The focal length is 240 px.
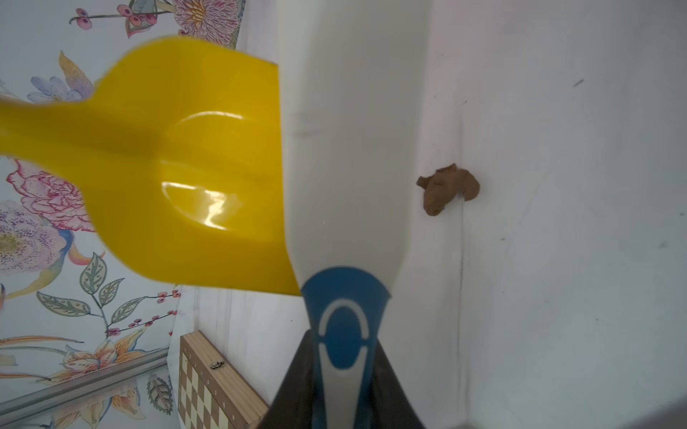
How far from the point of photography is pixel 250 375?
11.96 inches

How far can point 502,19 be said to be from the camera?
0.418 ft

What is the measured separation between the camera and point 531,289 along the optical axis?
11.7cm

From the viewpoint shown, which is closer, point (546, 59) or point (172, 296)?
point (546, 59)

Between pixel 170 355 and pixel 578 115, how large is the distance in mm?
763

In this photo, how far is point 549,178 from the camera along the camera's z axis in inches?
4.46

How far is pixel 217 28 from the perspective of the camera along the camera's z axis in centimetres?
36.8

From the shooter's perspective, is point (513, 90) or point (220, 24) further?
point (220, 24)

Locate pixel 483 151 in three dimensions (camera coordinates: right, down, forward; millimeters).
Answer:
(79, -30, 132)

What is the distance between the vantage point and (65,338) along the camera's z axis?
0.46 metres

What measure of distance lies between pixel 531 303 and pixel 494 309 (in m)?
0.02

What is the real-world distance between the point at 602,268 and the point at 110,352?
0.80 meters

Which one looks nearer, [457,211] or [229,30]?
[457,211]

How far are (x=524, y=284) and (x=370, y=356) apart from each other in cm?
10.1

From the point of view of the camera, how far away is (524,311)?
0.12 metres

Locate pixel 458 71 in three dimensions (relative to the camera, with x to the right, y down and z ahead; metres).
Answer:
(0.070, -0.076, 0.142)

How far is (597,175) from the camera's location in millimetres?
103
